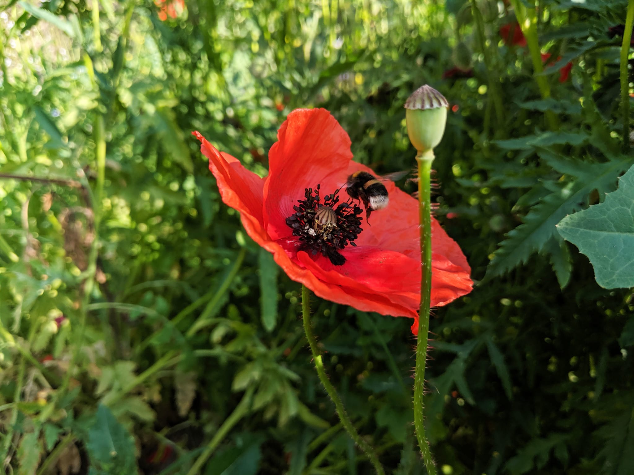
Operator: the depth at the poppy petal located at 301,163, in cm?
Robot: Maybe 20.7 centimetres.
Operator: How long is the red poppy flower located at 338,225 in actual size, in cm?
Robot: My estimate is 9.0 centimetres.
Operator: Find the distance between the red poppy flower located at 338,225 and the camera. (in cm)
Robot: Depth: 20.8 centimetres.
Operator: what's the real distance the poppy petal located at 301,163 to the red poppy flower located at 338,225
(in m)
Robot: 0.022 metres
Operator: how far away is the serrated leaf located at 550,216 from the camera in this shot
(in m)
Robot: Depth: 0.194 metres.
